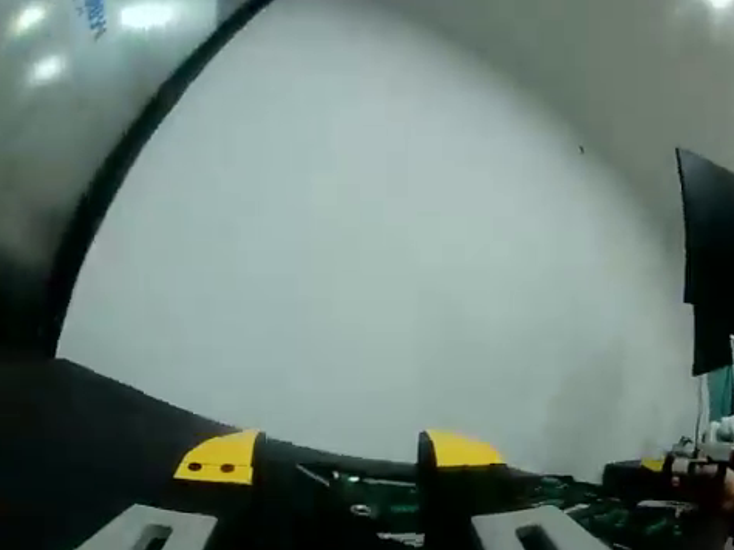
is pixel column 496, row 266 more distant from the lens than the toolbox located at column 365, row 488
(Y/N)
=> Y
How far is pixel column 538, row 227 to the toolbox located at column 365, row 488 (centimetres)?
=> 103.4 centimetres
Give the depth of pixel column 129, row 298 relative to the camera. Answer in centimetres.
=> 54.3 centimetres
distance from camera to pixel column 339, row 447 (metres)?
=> 0.636 metres
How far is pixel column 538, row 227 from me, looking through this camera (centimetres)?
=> 103.7 centimetres
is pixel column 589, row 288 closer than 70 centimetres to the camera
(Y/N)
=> N
